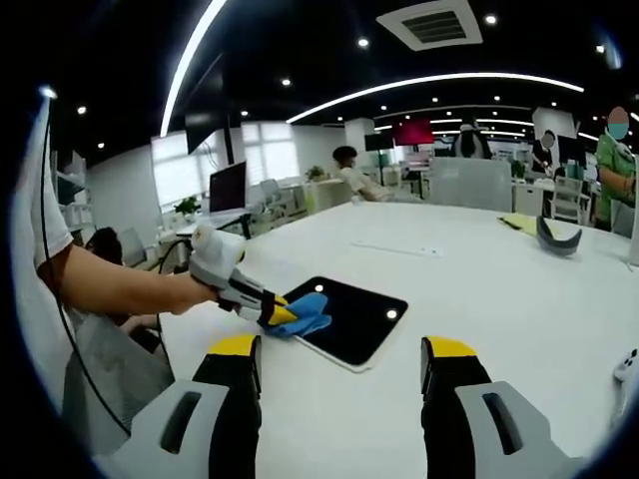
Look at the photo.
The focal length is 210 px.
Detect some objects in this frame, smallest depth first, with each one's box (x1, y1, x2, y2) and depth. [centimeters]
black tablet: [285, 277, 408, 366]; 31.2 cm
white office chair: [429, 157, 512, 213]; 90.9 cm
black computer monitor: [209, 162, 247, 213]; 93.4 cm
green potted plant: [174, 196, 201, 221]; 239.9 cm
black computer monitor: [364, 132, 394, 152]; 354.5 cm
white office chair: [260, 179, 296, 228]; 438.3 cm
green potted plant: [307, 166, 326, 182]; 450.9 cm

